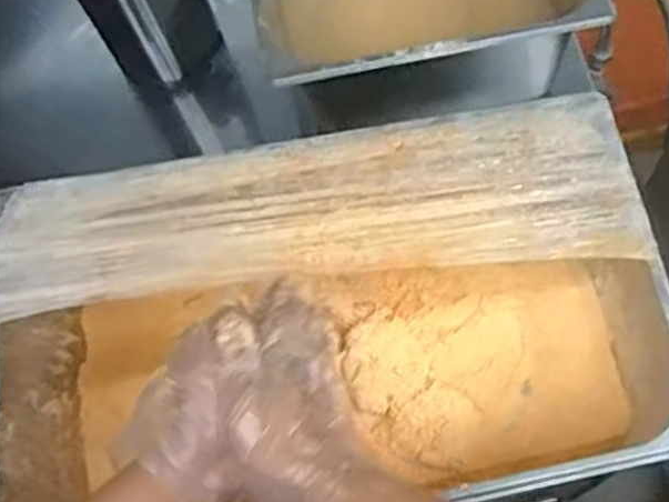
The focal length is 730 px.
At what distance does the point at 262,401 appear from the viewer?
0.448 metres

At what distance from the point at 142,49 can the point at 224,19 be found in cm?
12.3

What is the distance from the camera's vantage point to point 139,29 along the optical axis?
79.7cm

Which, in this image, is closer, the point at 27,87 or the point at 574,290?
the point at 574,290

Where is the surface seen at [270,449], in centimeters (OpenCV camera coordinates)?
(-3.7, 11.7, 43.3)

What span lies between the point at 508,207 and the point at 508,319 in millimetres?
141

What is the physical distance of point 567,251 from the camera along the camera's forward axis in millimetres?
570

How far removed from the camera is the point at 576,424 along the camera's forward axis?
0.626 m

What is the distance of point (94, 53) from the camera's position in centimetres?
119.3

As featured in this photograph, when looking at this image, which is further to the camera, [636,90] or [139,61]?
[636,90]

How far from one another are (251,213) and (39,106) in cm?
70.0

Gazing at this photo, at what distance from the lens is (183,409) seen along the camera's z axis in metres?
0.455

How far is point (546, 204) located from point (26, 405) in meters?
0.438

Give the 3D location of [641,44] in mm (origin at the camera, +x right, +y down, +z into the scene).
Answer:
(592, -398, 1362)

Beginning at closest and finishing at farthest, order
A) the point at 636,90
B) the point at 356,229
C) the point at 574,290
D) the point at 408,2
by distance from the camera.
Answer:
the point at 356,229 → the point at 574,290 → the point at 408,2 → the point at 636,90

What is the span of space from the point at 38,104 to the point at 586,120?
862 mm

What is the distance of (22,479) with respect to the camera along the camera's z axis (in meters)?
0.572

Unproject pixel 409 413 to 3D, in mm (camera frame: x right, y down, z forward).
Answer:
(66, 142, 622)

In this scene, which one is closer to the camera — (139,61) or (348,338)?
(348,338)

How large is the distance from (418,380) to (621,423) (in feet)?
0.620

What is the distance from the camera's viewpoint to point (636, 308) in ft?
1.928

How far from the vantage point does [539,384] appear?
0.651 m

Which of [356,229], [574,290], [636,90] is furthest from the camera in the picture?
[636,90]
